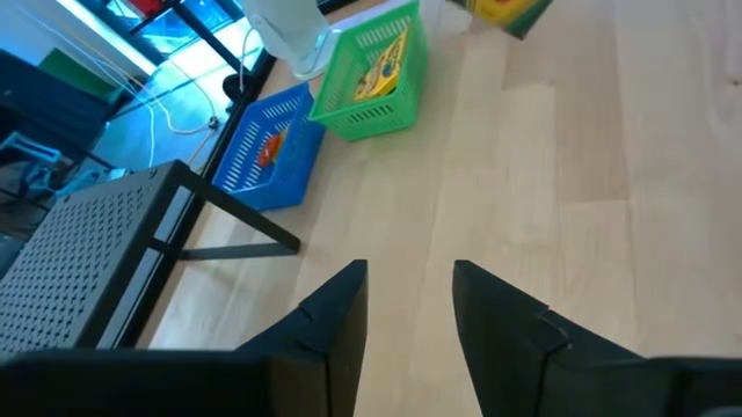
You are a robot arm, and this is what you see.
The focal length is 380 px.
Estimate how far the blue basket at (269, 187) sits to the left or right of the gripper tips. Answer: 12 cm to the left
Determine if the end effector, advanced 50 cm along its pointing direction, would still be short of the blue basket at (269, 187). Answer: Nope
How far should the end effector advance along its axis to be level with the green basket at (383, 115)? Answer: 30 cm
